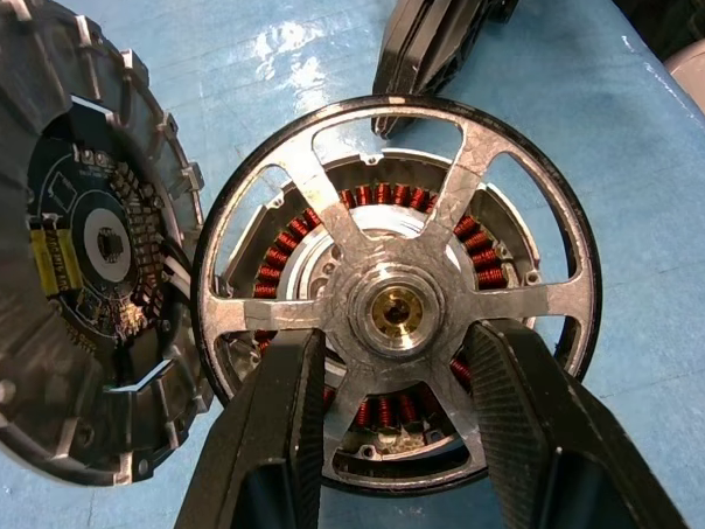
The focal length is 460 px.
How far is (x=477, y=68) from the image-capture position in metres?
0.195

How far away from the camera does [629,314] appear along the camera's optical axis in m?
0.143

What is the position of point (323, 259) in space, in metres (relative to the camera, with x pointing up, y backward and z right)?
(0.001, -0.110, -0.007)

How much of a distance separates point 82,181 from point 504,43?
0.180 m

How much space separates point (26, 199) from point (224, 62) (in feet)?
0.546

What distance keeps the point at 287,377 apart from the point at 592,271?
6.4 cm

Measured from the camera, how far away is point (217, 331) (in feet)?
0.312

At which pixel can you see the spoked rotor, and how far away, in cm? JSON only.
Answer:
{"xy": [395, 294], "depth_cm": 9.1}

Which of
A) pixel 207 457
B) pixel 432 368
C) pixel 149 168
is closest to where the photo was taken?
pixel 207 457

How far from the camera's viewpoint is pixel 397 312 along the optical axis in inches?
3.61

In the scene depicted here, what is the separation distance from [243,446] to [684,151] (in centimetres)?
18.3

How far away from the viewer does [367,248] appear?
0.092 meters

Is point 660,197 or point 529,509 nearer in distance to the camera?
point 529,509

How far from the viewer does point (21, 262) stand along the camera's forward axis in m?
0.071

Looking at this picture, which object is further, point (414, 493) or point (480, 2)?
point (480, 2)

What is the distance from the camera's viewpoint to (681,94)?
0.179 m

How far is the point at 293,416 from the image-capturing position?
0.067 meters

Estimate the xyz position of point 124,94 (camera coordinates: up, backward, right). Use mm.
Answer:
(39, -105, -53)
